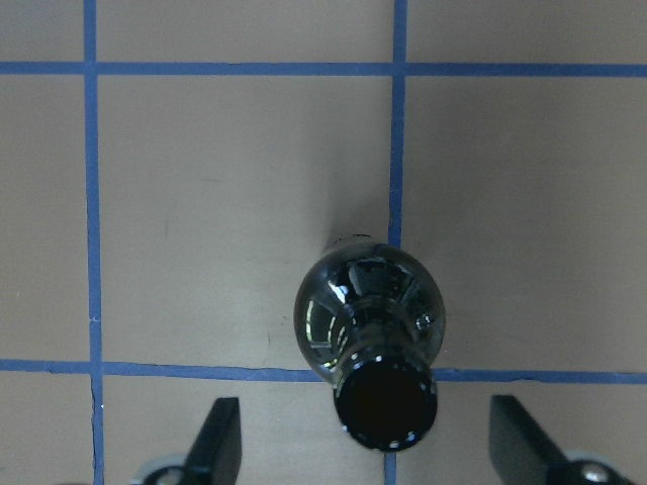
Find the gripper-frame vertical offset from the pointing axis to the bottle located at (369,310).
up 31 mm

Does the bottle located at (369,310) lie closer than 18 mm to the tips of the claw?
no

